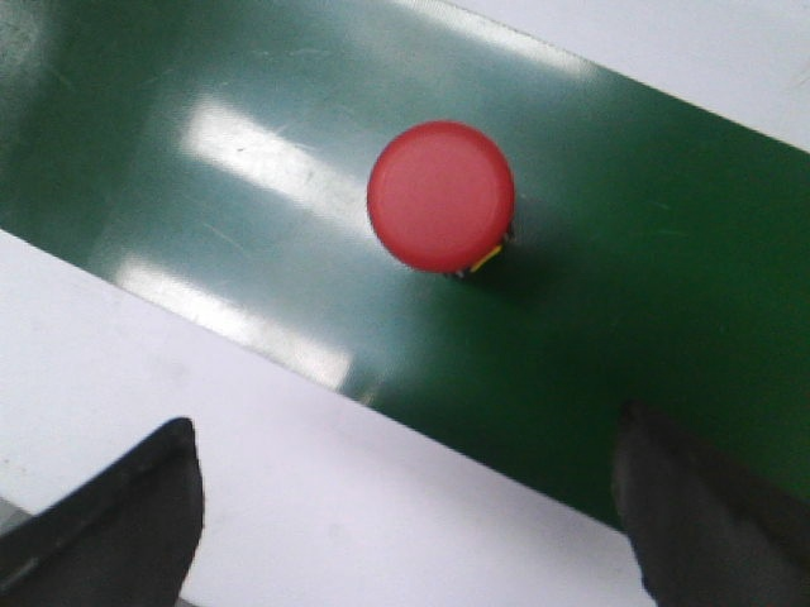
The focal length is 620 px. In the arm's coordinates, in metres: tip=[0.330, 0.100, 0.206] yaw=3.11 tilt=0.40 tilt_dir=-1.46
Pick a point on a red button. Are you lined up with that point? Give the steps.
Red button: at (442, 197)
Where the gripper would land: (434, 383)
Error right in the image ≈ 0.005 m
Error up in the image ≈ 0.050 m
Image right, in the arm's axes = (cos(yaw), sin(yaw)) = (cos(3.11), sin(3.11)) = (-1.000, 0.032)
Image up, in the arm's axes = (-sin(yaw), cos(yaw)) = (-0.032, -1.000)
Move = error right × image right + error up × image up = 0.005 × (-1.000, 0.032) + 0.050 × (-0.032, -1.000) = (-0.007, -0.050) m
Target = tip + move = (0.330, 0.100) + (-0.007, -0.050) = (0.323, 0.050) m
Length of the move = √((-0.007)² + (-0.050)²) = 0.050 m
Lined up (within 0.02 m)? 0.050 ≥ 0.02, so no
